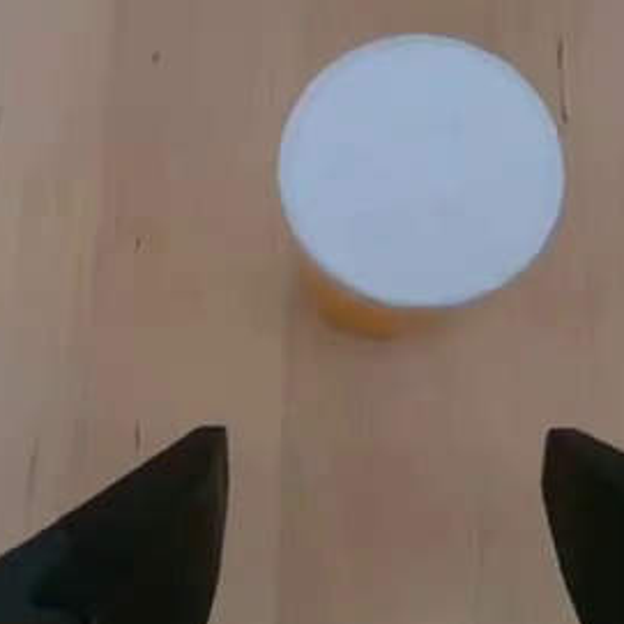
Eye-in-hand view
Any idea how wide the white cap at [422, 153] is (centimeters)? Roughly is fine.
It measures about 4 cm.
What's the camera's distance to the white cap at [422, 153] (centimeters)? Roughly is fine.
Close to 12 cm.
